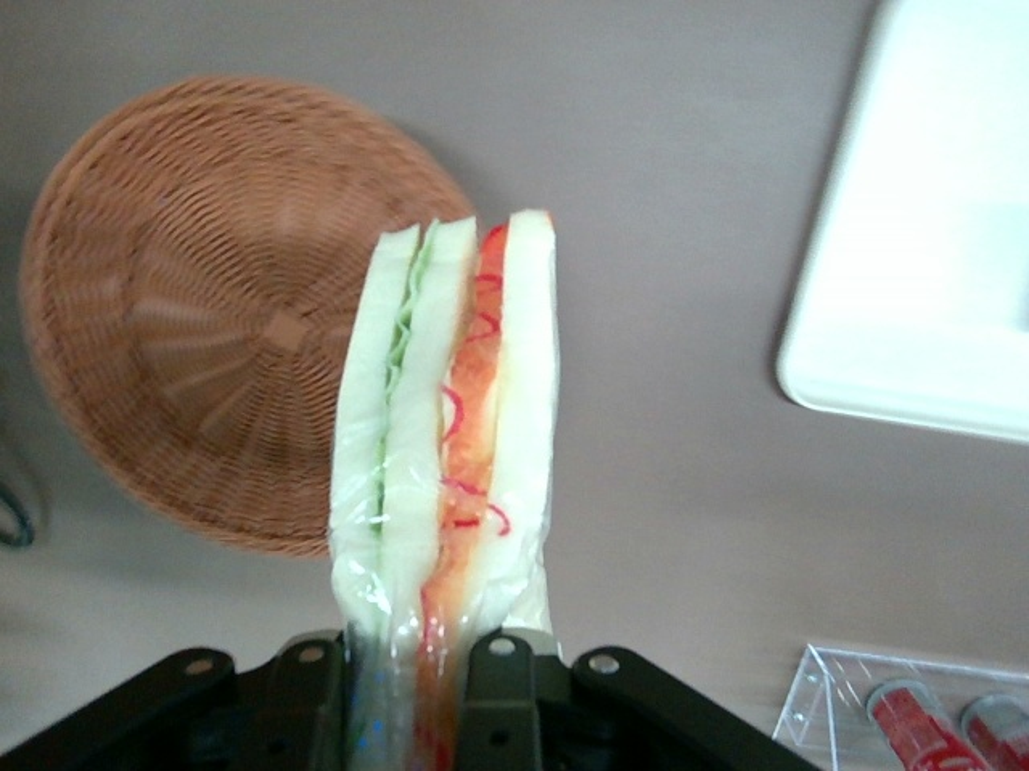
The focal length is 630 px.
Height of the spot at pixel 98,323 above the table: 0.030 meters
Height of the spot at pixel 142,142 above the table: 0.047 meters
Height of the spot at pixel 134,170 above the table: 0.037 meters
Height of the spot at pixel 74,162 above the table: 0.054 meters
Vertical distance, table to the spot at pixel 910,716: 0.033 meters
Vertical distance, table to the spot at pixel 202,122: 0.044 meters
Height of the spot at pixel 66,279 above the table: 0.045 meters
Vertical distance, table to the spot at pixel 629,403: 0.000 meters
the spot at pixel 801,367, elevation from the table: 0.000 meters
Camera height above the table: 0.413 meters
